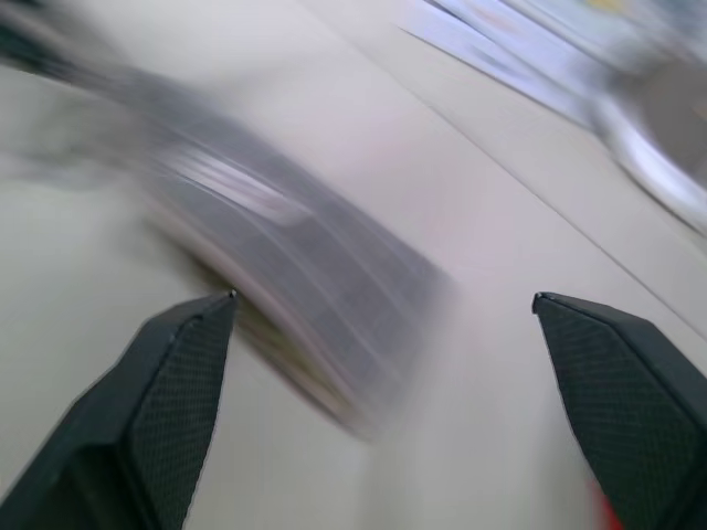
point (620, 405) distance from lens (cm) = 7.1
more remote of point (643, 127) and point (392, 304) = point (643, 127)
more remote of point (168, 395) and point (547, 107) = point (547, 107)
point (359, 216) depth (cm) = 24.7
distance camera to point (657, 340) (cm) = 7.1
